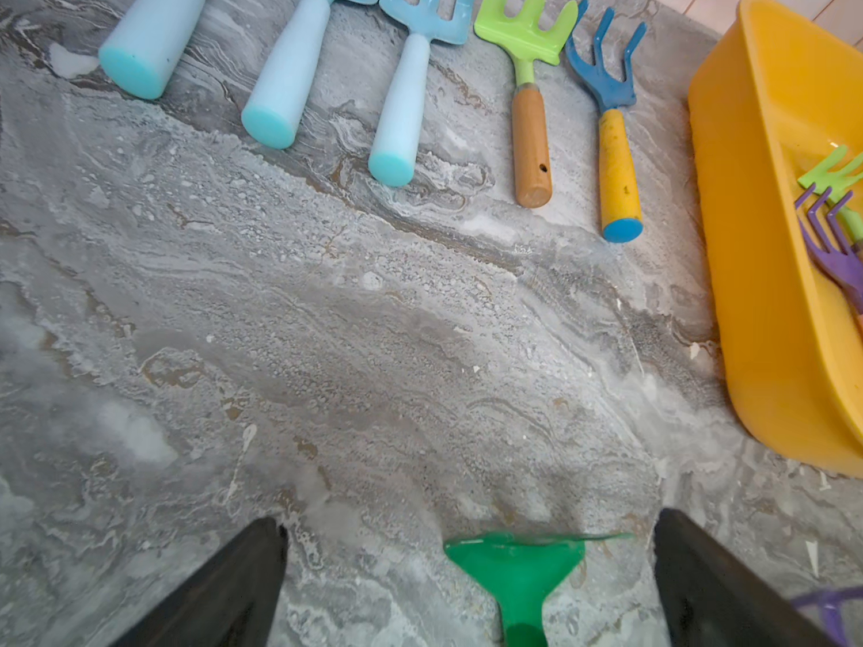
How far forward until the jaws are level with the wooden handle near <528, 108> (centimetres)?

Roughly 22.4 cm.

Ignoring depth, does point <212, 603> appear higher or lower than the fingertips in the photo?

Lower.

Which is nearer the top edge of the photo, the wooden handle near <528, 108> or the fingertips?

The wooden handle near <528, 108>.

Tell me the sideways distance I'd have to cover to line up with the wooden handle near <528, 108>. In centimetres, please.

4.0 cm right.

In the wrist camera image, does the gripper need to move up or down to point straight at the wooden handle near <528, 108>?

Up.

